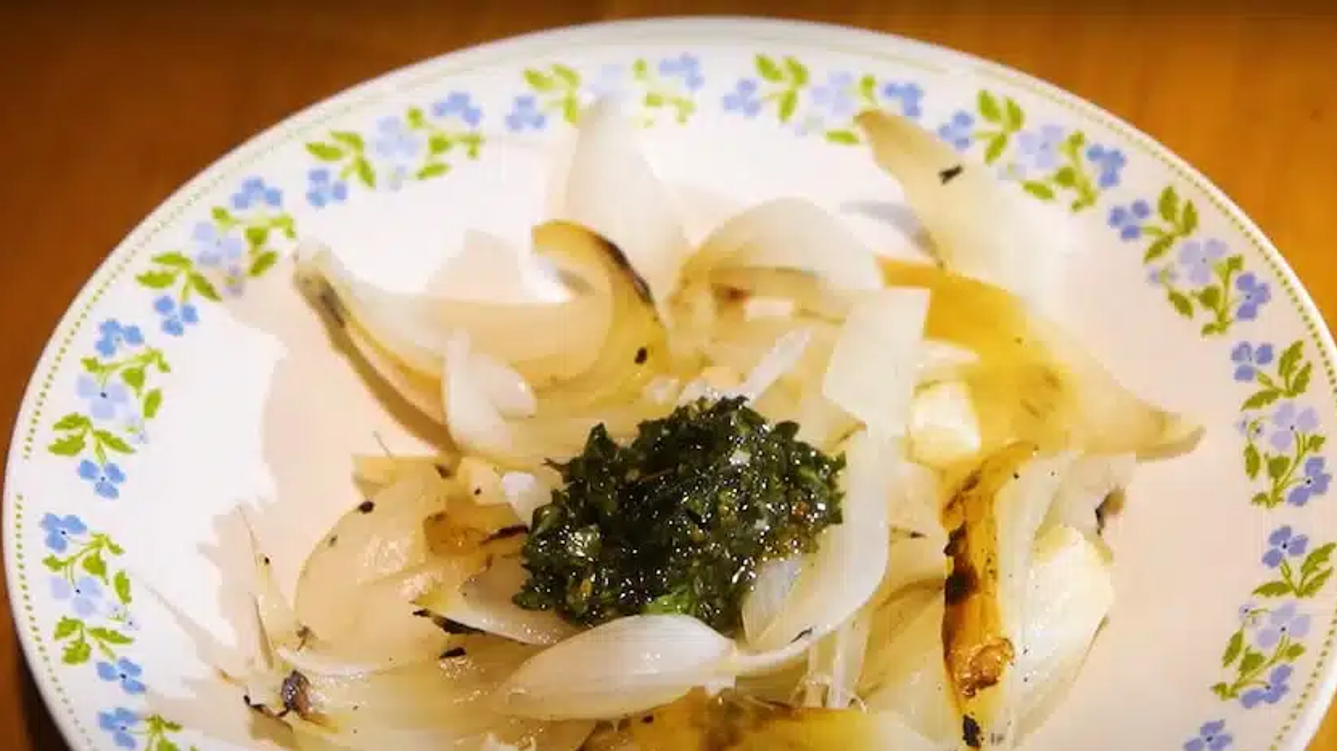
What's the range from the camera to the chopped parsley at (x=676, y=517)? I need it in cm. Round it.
34 centimeters.
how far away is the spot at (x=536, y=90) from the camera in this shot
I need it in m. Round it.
0.43 meters.
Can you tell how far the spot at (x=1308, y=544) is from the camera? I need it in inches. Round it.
14 inches.
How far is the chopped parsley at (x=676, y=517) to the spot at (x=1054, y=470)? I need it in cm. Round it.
7 centimeters.
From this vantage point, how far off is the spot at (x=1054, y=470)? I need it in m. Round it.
0.36 meters.
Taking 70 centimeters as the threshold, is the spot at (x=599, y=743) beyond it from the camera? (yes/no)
No.
